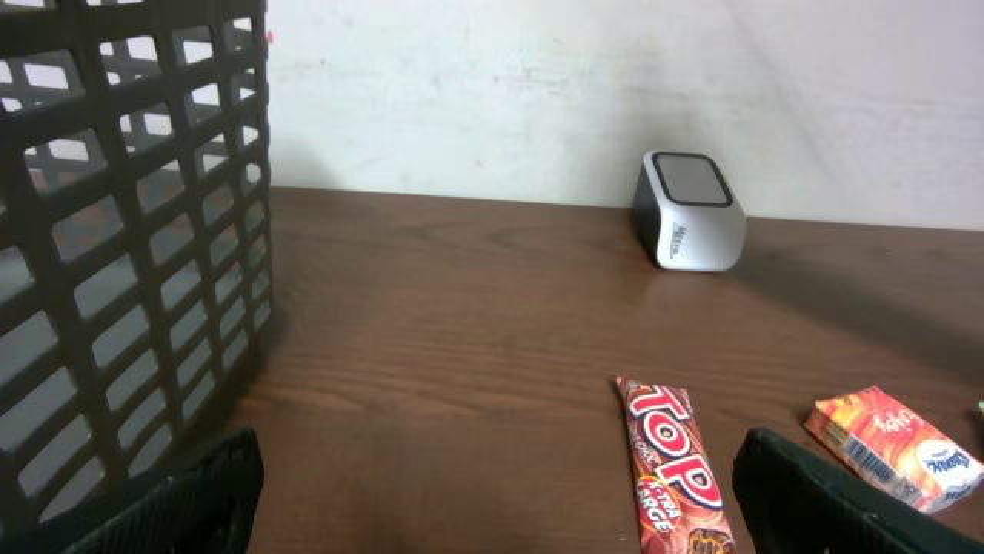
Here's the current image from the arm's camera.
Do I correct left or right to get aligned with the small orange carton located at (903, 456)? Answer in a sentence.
To reach the small orange carton located at (903, 456), the hand has to go right.
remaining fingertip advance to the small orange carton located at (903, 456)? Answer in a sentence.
In the gripper's forward direction, the gap from the tips to the small orange carton located at (903, 456) measures 0.138 m.
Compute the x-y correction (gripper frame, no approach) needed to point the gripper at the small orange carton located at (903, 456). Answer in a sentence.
The gripper should go 0.233 m to the right and 0.143 m down.
